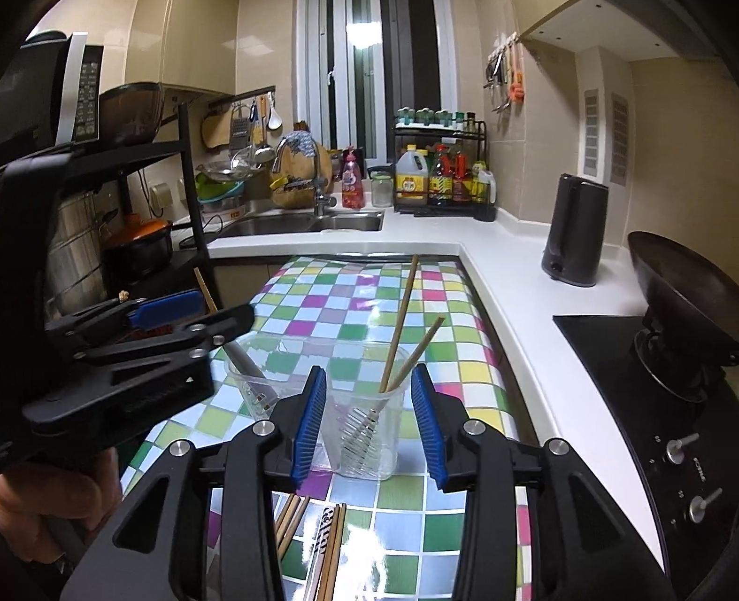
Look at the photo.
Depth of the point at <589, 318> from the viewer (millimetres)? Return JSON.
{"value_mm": 420}
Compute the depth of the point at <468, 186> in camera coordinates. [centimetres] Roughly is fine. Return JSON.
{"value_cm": 110}
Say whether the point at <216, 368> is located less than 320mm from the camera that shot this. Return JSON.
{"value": false}
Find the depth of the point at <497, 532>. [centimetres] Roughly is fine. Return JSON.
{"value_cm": 4}
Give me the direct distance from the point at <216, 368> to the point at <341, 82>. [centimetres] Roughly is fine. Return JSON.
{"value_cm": 140}
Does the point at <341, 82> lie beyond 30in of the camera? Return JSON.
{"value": true}
